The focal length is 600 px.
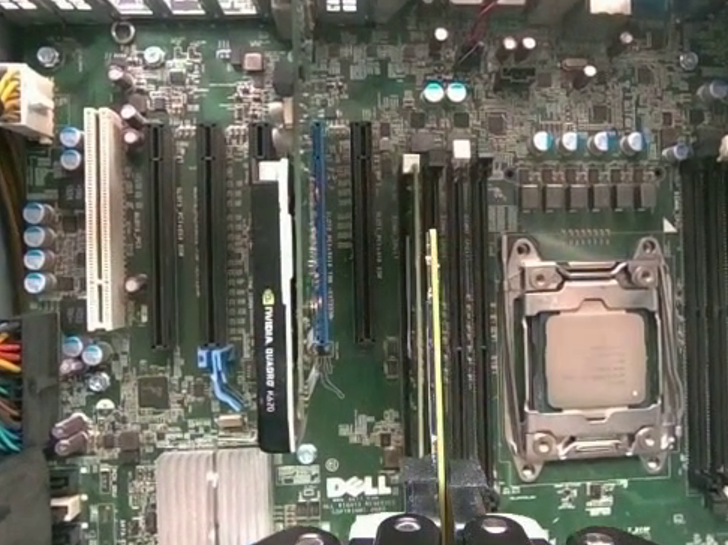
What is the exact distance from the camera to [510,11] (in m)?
0.238

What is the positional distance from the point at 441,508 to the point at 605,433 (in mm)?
137

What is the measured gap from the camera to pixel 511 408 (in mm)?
249

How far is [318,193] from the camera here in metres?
0.247

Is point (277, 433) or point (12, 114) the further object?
point (12, 114)

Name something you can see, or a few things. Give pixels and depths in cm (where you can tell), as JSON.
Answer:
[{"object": "CPU socket", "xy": [590, 358], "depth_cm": 24.3}, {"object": "ram", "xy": [433, 340]}]

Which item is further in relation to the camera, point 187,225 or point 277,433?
point 187,225

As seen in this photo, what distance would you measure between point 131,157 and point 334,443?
144mm

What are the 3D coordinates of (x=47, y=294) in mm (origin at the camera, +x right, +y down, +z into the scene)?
(-125, 8, 241)

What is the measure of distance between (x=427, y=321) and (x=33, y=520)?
157 mm

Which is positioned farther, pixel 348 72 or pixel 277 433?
pixel 348 72

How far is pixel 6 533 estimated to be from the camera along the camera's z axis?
196 mm

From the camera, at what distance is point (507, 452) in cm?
25.1

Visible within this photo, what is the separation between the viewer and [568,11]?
0.233 m

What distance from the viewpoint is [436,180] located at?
238 millimetres

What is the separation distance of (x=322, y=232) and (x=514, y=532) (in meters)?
0.149

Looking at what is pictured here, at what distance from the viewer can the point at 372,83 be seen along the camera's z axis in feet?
0.813

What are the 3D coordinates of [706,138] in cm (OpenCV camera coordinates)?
(14.2, -5.6, 23.5)
